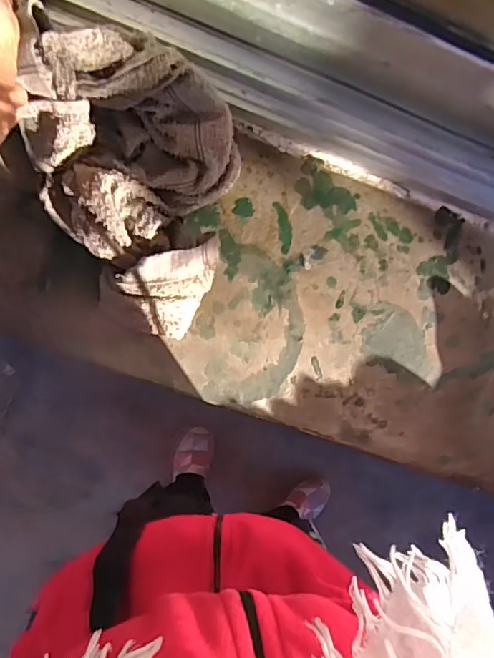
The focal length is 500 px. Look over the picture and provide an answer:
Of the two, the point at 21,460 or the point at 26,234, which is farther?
the point at 21,460

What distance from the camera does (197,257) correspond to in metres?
0.348

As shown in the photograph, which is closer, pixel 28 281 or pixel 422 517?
pixel 28 281

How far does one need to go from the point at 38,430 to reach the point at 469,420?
1.165m

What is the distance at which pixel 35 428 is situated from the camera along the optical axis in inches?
51.00

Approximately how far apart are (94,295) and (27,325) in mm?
52

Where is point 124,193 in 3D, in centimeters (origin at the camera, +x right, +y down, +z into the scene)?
(-7.8, -8.6, 34.7)

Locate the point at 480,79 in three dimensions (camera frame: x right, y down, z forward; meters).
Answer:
(0.146, -0.154, 0.316)

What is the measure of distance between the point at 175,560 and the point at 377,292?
0.943 feet

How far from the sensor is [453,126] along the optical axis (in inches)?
14.22

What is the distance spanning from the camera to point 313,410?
377 millimetres

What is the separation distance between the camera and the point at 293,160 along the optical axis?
38.8cm

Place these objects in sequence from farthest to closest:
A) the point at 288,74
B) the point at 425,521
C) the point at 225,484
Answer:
the point at 225,484 > the point at 425,521 > the point at 288,74

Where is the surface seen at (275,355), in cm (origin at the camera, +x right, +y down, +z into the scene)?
(2.3, 2.1, 37.8)

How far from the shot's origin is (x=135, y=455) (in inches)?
51.64

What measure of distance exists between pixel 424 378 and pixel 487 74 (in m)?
0.206

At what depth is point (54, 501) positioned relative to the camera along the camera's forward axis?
1288 millimetres

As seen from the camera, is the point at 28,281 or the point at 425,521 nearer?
the point at 28,281

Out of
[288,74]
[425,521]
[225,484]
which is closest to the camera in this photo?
[288,74]

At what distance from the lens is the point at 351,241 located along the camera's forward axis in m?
0.385

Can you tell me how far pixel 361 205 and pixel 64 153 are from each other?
208 millimetres

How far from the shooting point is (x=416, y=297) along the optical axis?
1.261 ft

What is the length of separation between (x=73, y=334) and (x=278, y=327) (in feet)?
0.483
